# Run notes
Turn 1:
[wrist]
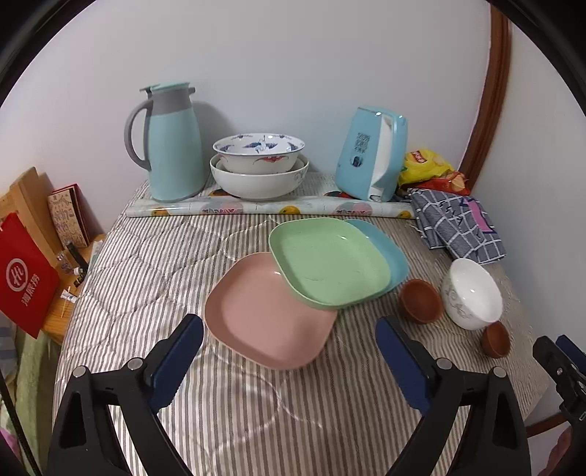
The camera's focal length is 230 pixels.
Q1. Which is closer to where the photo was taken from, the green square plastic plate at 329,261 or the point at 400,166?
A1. green square plastic plate at 329,261

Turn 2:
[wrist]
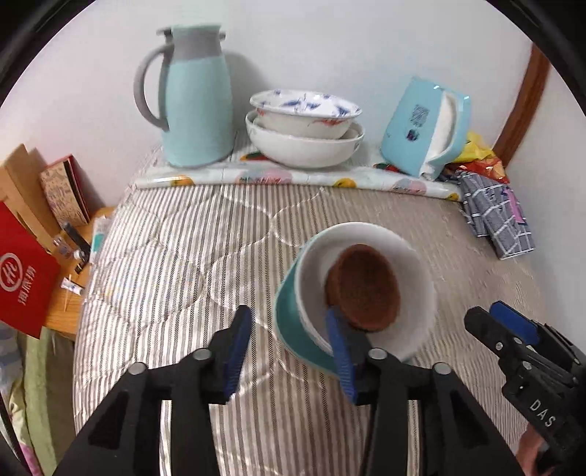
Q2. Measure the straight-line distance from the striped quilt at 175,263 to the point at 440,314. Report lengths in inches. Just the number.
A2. 13.2

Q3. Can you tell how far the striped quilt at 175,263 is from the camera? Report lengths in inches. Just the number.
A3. 9.5

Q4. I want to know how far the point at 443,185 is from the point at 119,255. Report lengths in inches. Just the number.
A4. 21.9

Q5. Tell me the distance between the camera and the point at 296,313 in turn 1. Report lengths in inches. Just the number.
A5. 10.7

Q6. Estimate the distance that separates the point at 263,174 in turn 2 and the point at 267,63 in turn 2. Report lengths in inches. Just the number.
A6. 9.6

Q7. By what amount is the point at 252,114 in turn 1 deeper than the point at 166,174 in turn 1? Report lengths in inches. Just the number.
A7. 2.7

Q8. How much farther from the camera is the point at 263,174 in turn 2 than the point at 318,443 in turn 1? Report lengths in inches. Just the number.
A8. 5.5

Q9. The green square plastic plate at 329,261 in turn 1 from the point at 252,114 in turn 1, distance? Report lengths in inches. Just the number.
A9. 15.3

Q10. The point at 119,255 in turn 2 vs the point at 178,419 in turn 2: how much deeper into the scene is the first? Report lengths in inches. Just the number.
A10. 7.5

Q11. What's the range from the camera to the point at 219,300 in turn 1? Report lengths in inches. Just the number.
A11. 10.4

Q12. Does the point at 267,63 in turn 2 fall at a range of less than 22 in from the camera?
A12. yes

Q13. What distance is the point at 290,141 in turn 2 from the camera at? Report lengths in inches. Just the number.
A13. 10.6

